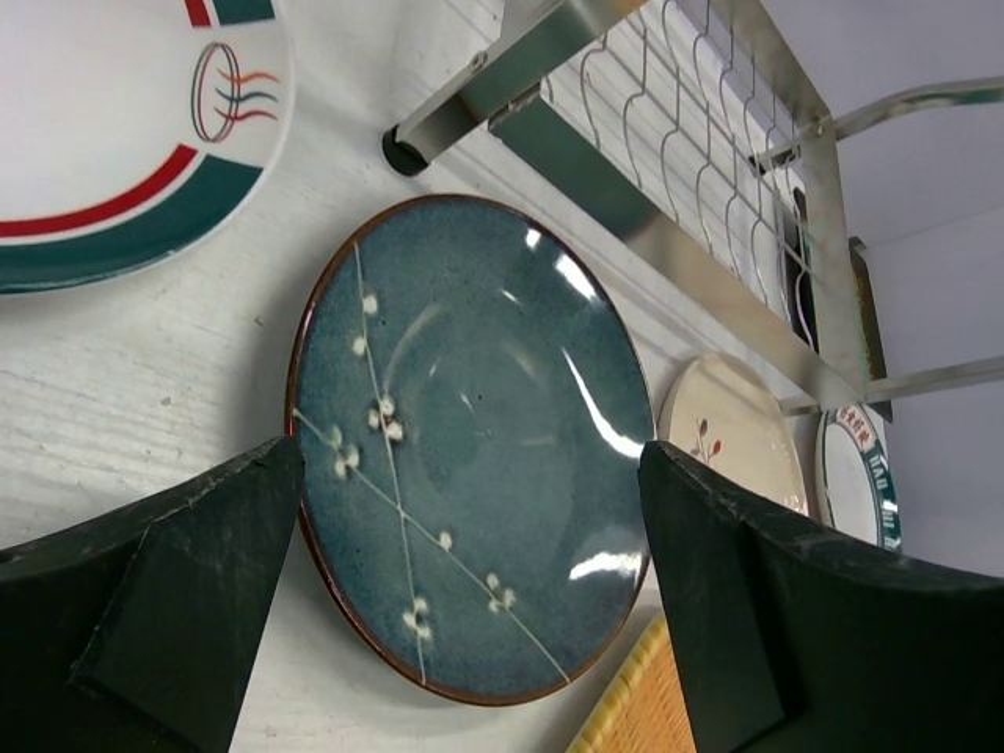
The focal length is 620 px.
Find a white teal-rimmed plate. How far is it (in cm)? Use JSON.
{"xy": [148, 109], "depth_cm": 20.3}
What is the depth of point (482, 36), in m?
0.35
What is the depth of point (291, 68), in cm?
22.5
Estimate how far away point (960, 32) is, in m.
0.57
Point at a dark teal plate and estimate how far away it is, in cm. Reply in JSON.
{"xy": [468, 414], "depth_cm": 27.2}
